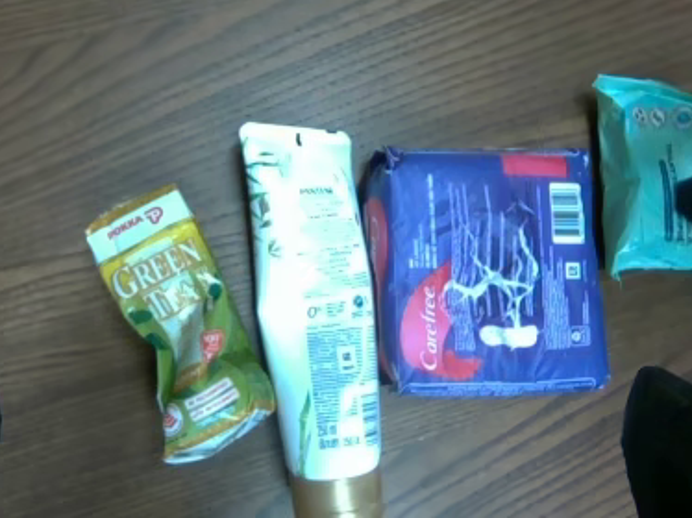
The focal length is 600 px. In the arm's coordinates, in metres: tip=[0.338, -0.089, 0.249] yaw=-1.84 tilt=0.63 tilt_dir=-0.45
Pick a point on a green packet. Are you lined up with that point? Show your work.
Green packet: at (158, 267)
Where the gripper would land if lowered vertically: (243, 321)
Gap right in the picture: about -0.044 m
Gap up in the picture: about 0.026 m
Picture right, in the arm's axes = (cos(yaw), sin(yaw)) = (cos(-1.84), sin(-1.84)) = (-0.266, -0.964)
Picture up, in the arm's axes = (-sin(yaw), cos(yaw)) = (0.964, -0.266)
Move = gap right * picture right + gap up * picture up = -0.044 * (-0.266, -0.964) + 0.026 * (0.964, -0.266) = (0.037, 0.035) m
Goal = tip + move = (0.338, -0.089) + (0.037, 0.035) = (0.375, -0.054) m
Length of the move = sqrt(0.037^2 + 0.035^2) = 0.051 m
Lined up (within 0.02 m)? 0.051 >= 0.02, so no
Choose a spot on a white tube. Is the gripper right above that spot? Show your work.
White tube: at (313, 283)
Where the gripper would land if lowered vertically: (243, 321)
Gap right in the picture: about 0.036 m
Gap up in the picture: about 0.019 m
Picture right, in the arm's axes = (cos(yaw), sin(yaw)) = (cos(-1.84), sin(-1.84)) = (-0.266, -0.964)
Picture up, in the arm's axes = (-sin(yaw), cos(yaw)) = (0.964, -0.266)
Move = gap right * picture right + gap up * picture up = 0.036 * (-0.266, -0.964) + 0.019 * (0.964, -0.266) = (0.009, -0.040) m
Goal = tip + move = (0.338, -0.089) + (0.009, -0.040) = (0.347, -0.129) m
Length of the move = sqrt(0.009^2 + (-0.040)^2) = 0.041 m
Lined up (within 0.02 m)? 0.041 >= 0.02, so no
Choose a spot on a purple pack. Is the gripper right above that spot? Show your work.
Purple pack: at (478, 213)
Where the gripper would land if lowered vertically: (243, 321)
Gap right in the picture: about 0.119 m
Gap up in the picture: about 0.056 m
Picture right, in the arm's axes = (cos(yaw), sin(yaw)) = (cos(-1.84), sin(-1.84)) = (-0.266, -0.964)
Picture up, in the arm's axes = (-sin(yaw), cos(yaw)) = (0.964, -0.266)
Move = gap right * picture right + gap up * picture up = 0.119 * (-0.266, -0.964) + 0.056 * (0.964, -0.266) = (0.022, -0.130) m
Goal = tip + move = (0.338, -0.089) + (0.022, -0.130) = (0.360, -0.219) m
Length of the move = sqrt(0.022^2 + (-0.130)^2) = 0.132 m
Lined up (within 0.02 m)? 0.132 >= 0.02, so no
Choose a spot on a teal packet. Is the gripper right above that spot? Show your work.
Teal packet: at (659, 121)
Where the gripper would land if lowered vertically: (243, 321)
Gap right in the picture: about 0.252 m
Gap up in the picture: about 0.120 m
Picture right, in the arm's axes = (cos(yaw), sin(yaw)) = (cos(-1.84), sin(-1.84)) = (-0.266, -0.964)
Picture up, in the arm's axes = (-sin(yaw), cos(yaw)) = (0.964, -0.266)
Move = gap right * picture right + gap up * picture up = 0.252 * (-0.266, -0.964) + 0.120 * (0.964, -0.266) = (0.049, -0.275) m
Goal = tip + move = (0.338, -0.089) + (0.049, -0.275) = (0.387, -0.364) m
Length of the move = sqrt(0.049^2 + (-0.275)^2) = 0.279 m
Lined up (within 0.02 m)? 0.279 >= 0.02, so no
